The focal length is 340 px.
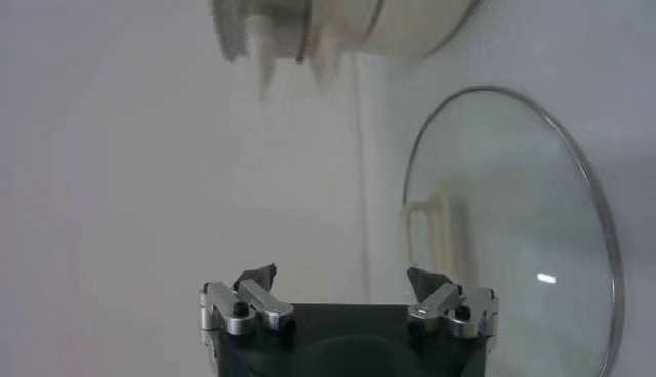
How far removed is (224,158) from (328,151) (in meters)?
0.188

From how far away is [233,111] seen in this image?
1.970 ft

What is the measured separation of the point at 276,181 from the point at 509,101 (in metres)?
0.430

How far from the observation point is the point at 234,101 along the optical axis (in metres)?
0.601

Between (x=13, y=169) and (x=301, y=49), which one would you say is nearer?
(x=301, y=49)

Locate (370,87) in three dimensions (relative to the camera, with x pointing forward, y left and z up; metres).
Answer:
(0.561, -0.068, 0.170)

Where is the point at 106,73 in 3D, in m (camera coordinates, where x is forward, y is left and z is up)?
(0.563, 0.377, 0.197)

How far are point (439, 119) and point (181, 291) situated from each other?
50.9 cm

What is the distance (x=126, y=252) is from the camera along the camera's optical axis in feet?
1.880

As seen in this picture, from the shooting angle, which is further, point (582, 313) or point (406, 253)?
point (406, 253)

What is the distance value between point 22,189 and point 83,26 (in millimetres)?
287

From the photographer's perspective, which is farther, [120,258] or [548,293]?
[120,258]

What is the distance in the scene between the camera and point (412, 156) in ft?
1.412

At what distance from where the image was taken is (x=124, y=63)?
22.35 inches

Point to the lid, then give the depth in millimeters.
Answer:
(511, 225), 275 millimeters

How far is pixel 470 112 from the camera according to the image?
30.8 centimetres

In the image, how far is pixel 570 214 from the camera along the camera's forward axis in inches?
8.82

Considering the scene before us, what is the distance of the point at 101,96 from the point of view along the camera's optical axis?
56.3cm
